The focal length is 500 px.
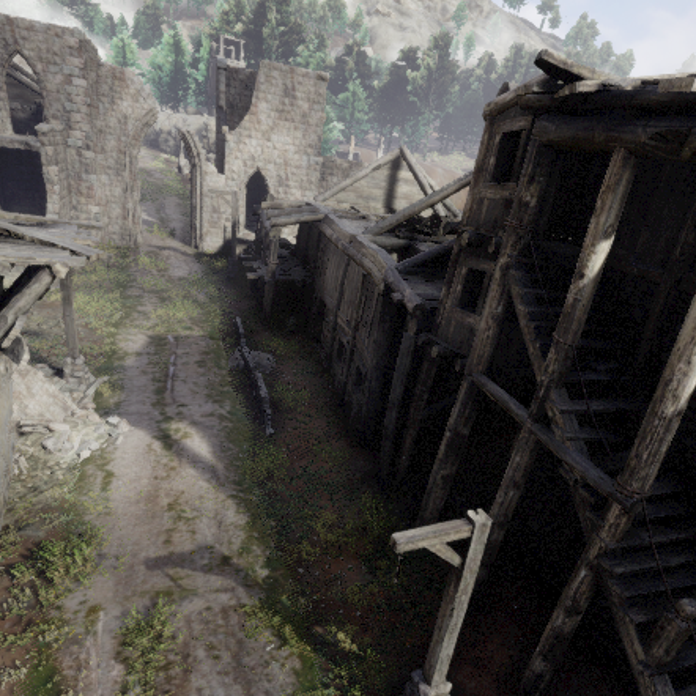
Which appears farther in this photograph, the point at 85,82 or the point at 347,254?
the point at 85,82

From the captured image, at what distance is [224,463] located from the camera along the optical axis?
14.8 meters

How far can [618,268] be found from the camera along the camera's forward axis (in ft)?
34.4

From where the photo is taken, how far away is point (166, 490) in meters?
13.5

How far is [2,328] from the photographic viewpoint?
10.4 metres

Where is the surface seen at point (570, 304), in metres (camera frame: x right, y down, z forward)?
(3.85, -0.71, 8.67)

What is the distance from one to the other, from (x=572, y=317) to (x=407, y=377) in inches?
242

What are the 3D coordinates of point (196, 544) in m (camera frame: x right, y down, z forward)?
(-3.68, 4.78, 11.91)

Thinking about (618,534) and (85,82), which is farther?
(85,82)

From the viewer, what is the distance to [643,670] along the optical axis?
6.57m

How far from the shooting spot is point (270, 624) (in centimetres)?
1003

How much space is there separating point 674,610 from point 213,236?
32.4 metres

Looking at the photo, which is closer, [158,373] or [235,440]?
[235,440]

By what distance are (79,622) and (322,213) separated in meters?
18.6

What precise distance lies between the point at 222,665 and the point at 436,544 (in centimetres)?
549

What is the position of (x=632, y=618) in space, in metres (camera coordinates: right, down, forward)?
(4.23, 4.01, 6.87)

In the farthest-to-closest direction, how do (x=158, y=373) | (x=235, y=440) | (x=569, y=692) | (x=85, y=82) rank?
(x=85, y=82), (x=158, y=373), (x=235, y=440), (x=569, y=692)

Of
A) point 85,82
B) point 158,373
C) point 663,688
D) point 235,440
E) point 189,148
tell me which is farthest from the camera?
point 189,148

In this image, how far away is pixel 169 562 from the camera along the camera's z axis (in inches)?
445

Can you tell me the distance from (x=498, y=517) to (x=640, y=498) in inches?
134

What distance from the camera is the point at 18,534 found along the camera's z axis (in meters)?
11.7

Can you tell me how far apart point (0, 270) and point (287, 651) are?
30.2ft

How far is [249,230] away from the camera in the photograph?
36.1m
